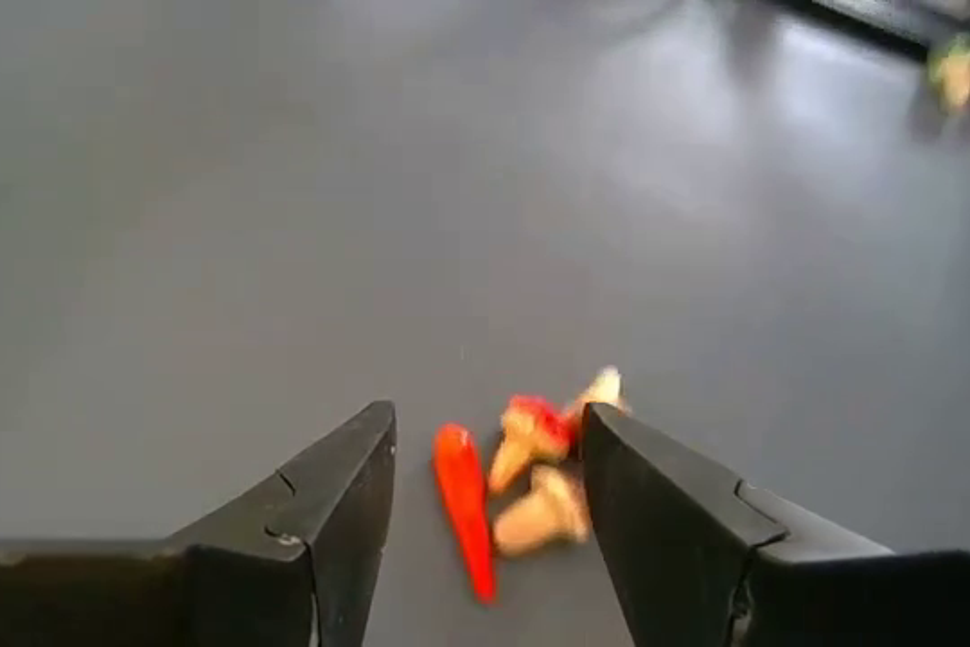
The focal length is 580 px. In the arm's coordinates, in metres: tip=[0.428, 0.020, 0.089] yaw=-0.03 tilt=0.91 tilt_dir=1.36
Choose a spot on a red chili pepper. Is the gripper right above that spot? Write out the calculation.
Red chili pepper: pixel (457, 455)
Going straight down, the gripper lands at: (404, 536)
Offset right in the picture: about 0.015 m
Offset up in the picture: about 0.023 m
Picture right, in the arm's axes = (cos(yaw), sin(yaw)) = (cos(-0.03), sin(-0.03)) = (1.000, -0.030)
Picture up, in the arm's axes = (-sin(yaw), cos(yaw)) = (0.030, 1.000)
Move = offset right * picture right + offset up * picture up = 0.015 * (1.000, -0.030) + 0.023 * (0.030, 1.000) = (0.016, 0.023) m
Target = tip + move = (0.428, 0.020) + (0.016, 0.023) = (0.444, 0.043) m
Distance to move = sqrt(0.016^2 + 0.023^2) = 0.028 m
Lined up (within 0.02 m)? 0.028 >= 0.02, so no
